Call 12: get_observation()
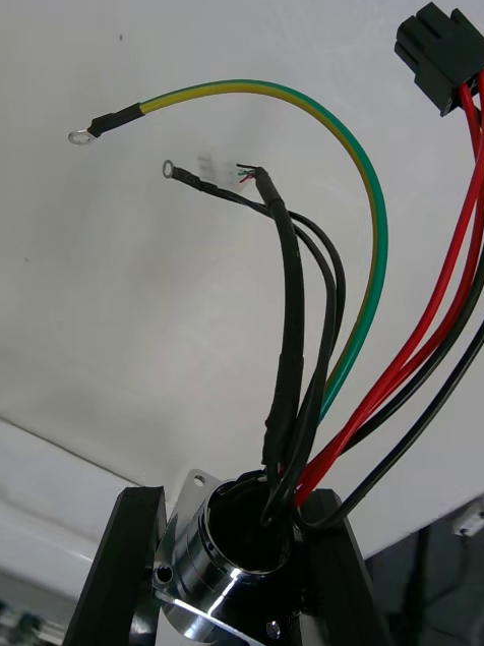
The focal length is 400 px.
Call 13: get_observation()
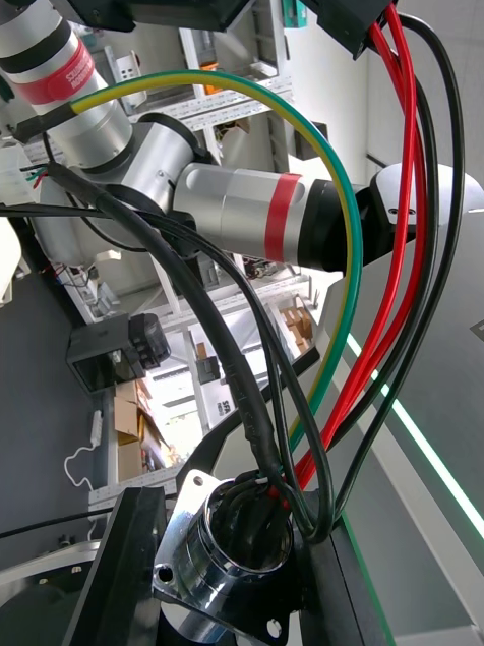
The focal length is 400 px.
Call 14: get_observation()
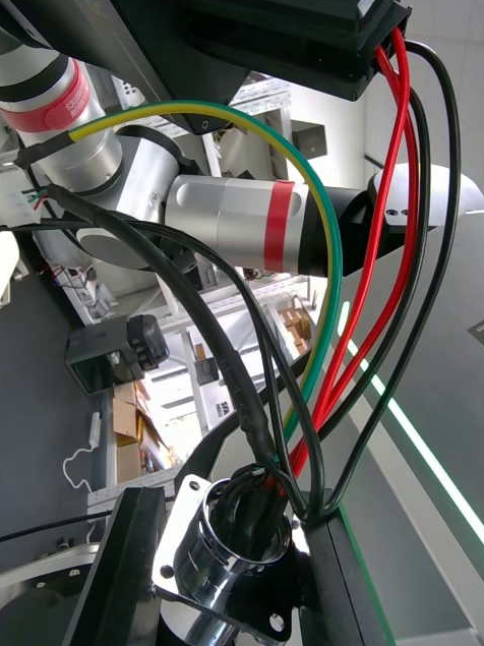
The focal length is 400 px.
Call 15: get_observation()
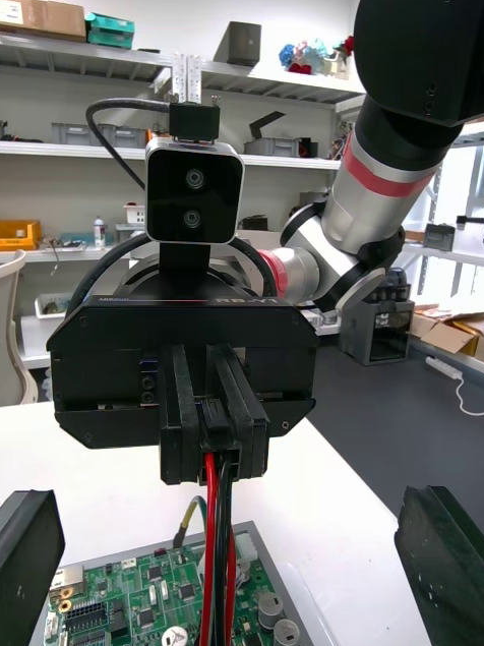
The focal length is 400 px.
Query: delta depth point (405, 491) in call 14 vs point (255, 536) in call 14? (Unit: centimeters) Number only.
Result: 6.5
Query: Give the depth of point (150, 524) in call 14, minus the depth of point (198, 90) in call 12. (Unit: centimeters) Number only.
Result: -15.5
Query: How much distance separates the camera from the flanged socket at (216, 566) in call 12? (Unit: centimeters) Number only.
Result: 8.0
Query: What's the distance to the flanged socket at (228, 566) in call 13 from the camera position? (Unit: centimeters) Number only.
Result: 8.6
